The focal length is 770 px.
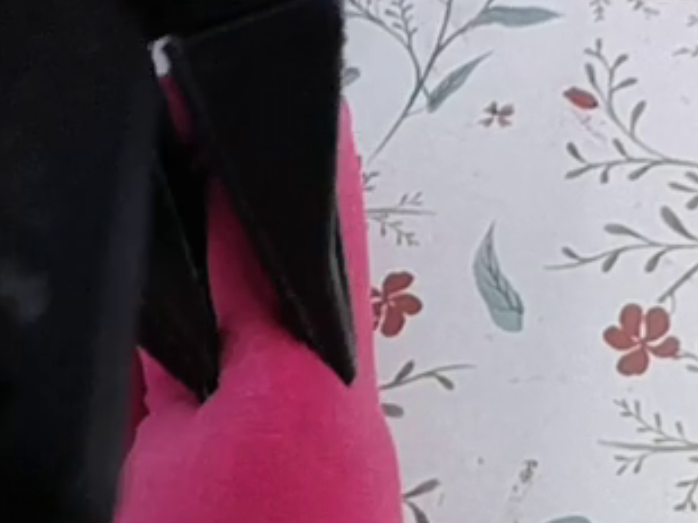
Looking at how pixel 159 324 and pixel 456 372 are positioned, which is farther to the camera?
pixel 456 372

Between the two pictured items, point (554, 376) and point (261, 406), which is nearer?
point (261, 406)

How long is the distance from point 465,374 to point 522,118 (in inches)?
3.24

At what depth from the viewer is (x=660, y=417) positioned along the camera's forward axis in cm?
16.1

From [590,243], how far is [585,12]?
0.305 feet

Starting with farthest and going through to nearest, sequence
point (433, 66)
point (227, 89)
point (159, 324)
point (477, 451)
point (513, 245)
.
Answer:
point (433, 66) → point (513, 245) → point (477, 451) → point (159, 324) → point (227, 89)

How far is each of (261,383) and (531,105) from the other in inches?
5.12

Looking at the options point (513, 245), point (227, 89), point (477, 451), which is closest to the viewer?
point (227, 89)

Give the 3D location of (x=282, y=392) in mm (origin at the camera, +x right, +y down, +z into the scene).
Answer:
(-12, 23, 132)

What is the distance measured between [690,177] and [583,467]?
8.7 cm

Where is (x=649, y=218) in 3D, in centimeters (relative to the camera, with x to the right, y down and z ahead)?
(7.8, -1.2, 19.1)

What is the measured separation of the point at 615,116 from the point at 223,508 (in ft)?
0.51

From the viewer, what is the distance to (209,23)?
0.302 ft

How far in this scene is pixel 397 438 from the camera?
0.17 metres

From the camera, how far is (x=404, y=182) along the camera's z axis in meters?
0.21

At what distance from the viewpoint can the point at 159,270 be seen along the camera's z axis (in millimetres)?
129

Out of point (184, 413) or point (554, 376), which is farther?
point (554, 376)

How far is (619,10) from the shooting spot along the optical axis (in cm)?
23.7

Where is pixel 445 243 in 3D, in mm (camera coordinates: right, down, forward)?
(25, -5, 199)

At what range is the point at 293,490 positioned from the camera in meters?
0.12

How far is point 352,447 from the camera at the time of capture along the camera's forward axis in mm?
134

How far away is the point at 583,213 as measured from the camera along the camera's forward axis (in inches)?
7.70
